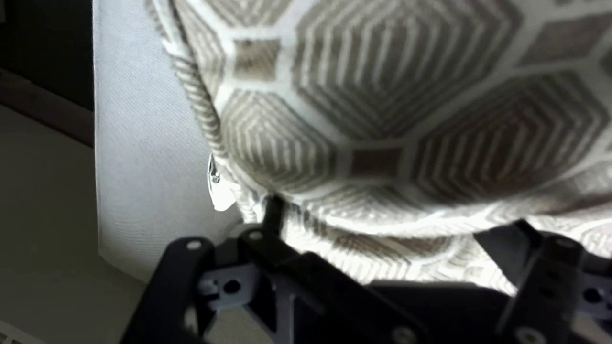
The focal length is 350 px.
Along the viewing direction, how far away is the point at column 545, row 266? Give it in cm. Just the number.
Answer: 9.4
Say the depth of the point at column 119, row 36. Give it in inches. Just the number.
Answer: 14.4
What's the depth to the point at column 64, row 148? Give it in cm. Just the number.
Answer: 75.8
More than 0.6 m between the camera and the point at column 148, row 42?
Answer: no
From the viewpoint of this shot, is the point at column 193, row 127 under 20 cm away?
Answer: no
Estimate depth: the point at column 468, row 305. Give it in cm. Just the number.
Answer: 8.8
